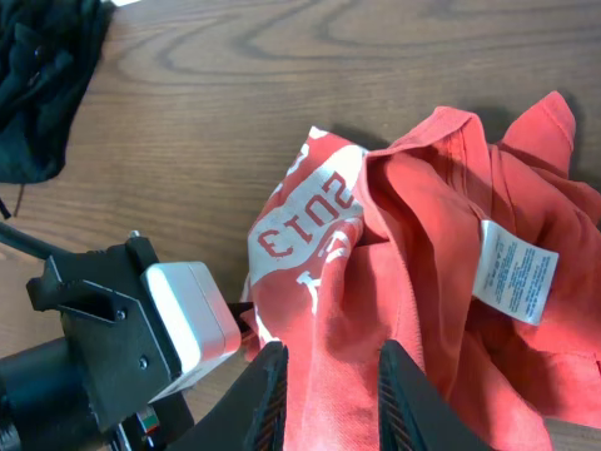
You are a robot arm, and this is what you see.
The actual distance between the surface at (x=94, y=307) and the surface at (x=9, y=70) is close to 0.43 m.
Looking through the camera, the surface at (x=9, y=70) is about 0.46 m away.
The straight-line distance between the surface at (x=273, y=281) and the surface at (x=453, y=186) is 0.11 m.
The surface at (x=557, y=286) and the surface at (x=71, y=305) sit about 0.20 m from each other.
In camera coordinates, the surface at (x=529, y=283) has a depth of 0.17 m.
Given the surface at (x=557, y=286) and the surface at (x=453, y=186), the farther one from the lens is the surface at (x=453, y=186).
